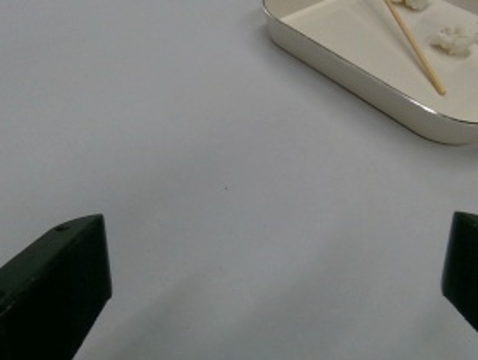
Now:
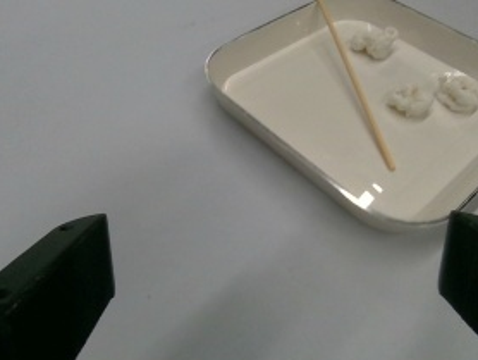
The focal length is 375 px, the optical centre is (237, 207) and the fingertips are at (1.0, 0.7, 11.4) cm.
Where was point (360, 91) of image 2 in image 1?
[406, 31]
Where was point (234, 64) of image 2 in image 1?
[289, 6]
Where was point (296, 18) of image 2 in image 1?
out of view
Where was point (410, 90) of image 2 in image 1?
[453, 29]
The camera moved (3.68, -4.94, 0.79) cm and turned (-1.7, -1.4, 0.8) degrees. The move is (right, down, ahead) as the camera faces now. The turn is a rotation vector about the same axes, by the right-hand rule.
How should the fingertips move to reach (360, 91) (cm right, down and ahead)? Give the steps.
In image 1: (406, 31)
Lens distortion: small
With the camera's turn undone = (406, 31) rotated by (1.7, 1.4, -0.8) degrees = (417, 13)
Shift in y = 13 − 91 = -78 px
Pixels from centre = 13 − 207 = -194 px
Depth = (focal length × move down − pixels from centre × move ahead) ÷ shift = (375 × (-4.94) − (-194) × 0.79) ÷ (-78) = (-1852.5 − (-153.26)) ÷ (-78) = -1699.24 ÷ (-78) = 21.8 cm
Right of the camera = (x − centre x) × depth ÷ focal length = (360 − 237) × 21.8 ÷ 375 = 7.2 cm
Down from the camera = (y − centre y) × depth ÷ focal length = (91 − 207) × 21.8 ÷ 375 = -6.7 cm
Offset = (right, down, depth) − fingertips = (7.2, -6.7, 21.8) − (1.0, 0.7, 11.4) = (6.2, -7.4, 10.4) cm
Between the fingers? no
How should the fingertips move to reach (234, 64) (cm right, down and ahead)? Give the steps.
In image 1: (289, 6)
Lens distortion: small
With the camera's turn undone = (289, 6) rotated by (1.7, 1.4, -0.8) degrees = (296, -10)
Shift in y = -10 − 64 = -74 px
Pixels from centre = -10 − 207 = -217 px
Depth = (focal length × move down − pixels from centre × move ahead) ÷ shift = (375 × (-4.94) − (-217) × 0.79) ÷ (-74) = (-1852.5 − (-171.43)) ÷ (-74) = -1681.07 ÷ (-74) = 22.7 cm
Right of the camera = (x − centre x) × depth ÷ focal length = (234 − 237) × 22.7 ÷ 375 = -0.2 cm
Down from the camera = (y − centre y) × depth ÷ focal length = (64 − 207) × 22.7 ÷ 375 = -8.7 cm
Offset = (right, down, depth) − fingertips = (-0.2, -8.7, 22.7) − (1.0, 0.7, 11.4) = (-1.2, -9.4, 11.3) cm
Between the fingers? no
